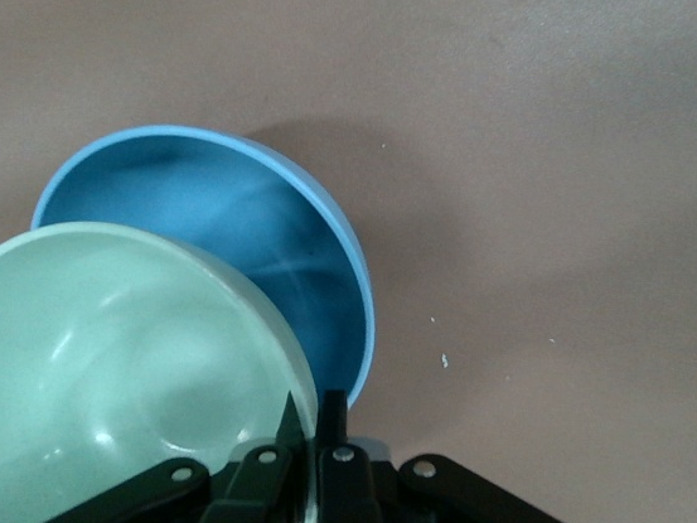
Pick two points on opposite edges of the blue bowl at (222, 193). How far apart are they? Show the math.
True size ≈ 11.6 cm
Edges: (84, 147), (373, 319)
Apparent size = √((373 - 84)² + (319 - 147)²) = 336 px
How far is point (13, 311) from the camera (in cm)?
15.6
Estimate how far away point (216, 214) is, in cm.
20.8
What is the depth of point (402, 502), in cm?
10.7
